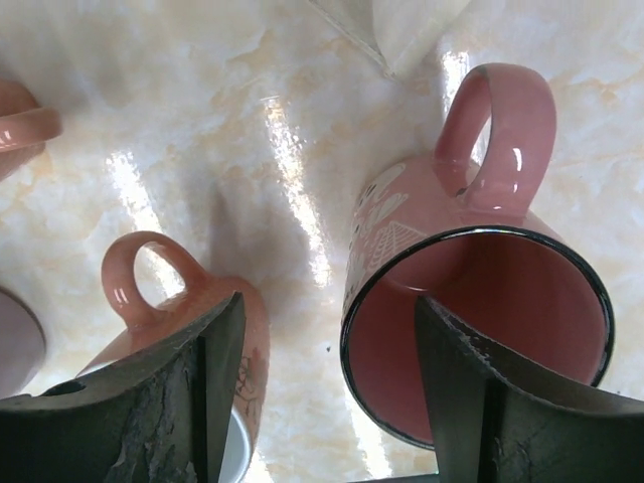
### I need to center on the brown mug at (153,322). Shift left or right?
Left

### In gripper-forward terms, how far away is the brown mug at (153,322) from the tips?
0.016 metres

